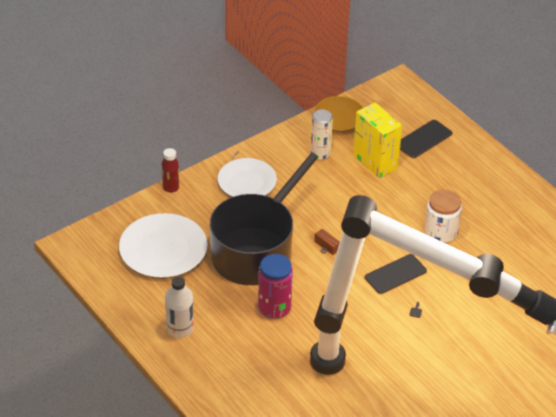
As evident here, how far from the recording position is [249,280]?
3768 mm

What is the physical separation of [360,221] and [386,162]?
2.673ft

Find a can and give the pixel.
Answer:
(321,134)

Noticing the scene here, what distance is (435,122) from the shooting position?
4.199 meters

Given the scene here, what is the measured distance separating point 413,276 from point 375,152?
1.239 ft

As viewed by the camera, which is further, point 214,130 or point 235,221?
point 214,130

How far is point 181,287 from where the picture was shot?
11.692 feet

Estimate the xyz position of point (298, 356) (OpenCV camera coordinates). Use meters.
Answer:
(0.047, 0.340, 3.631)

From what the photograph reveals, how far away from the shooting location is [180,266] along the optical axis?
3.808m

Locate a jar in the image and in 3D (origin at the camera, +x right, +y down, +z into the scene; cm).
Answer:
(274,286), at (-0.7, 17.8, 362.2)

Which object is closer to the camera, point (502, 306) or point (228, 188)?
point (502, 306)

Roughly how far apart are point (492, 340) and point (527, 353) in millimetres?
86

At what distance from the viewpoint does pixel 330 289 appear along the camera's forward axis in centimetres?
342.1

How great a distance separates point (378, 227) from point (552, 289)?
0.728m

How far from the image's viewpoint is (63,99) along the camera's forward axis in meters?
5.645

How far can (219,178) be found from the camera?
4018 millimetres

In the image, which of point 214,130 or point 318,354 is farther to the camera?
point 214,130

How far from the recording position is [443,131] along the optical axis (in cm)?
417.3

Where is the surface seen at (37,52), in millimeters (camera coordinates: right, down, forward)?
(-884, -574, 5826)
